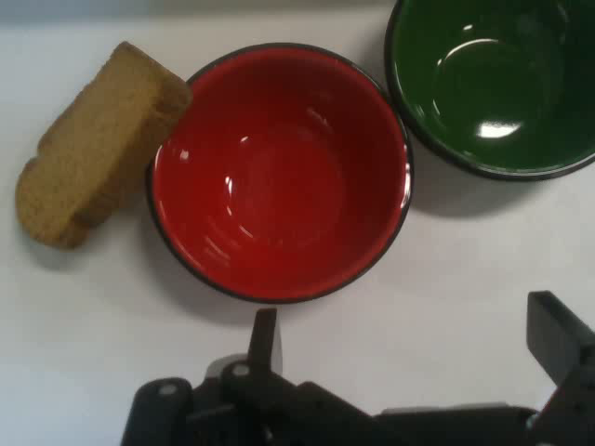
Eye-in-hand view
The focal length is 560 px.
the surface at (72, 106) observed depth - 37 cm
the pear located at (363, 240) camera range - No pear visible
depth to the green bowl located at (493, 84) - 38 cm
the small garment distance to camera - No small garment visible
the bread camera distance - 34 cm
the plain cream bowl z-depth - Not in frame
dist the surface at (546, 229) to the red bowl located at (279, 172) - 18 cm
